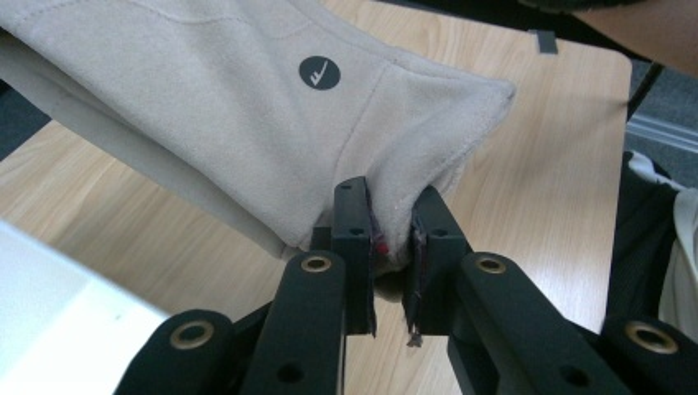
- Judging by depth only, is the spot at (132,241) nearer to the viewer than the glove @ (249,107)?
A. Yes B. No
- B
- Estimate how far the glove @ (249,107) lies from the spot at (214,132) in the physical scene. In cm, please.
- 1.8 cm.
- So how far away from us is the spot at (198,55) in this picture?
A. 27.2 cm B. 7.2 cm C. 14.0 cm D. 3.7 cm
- C
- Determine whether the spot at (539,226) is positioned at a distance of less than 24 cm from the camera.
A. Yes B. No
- B
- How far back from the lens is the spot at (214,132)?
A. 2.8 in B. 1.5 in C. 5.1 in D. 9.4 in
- C
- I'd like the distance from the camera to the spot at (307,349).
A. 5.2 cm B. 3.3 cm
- A
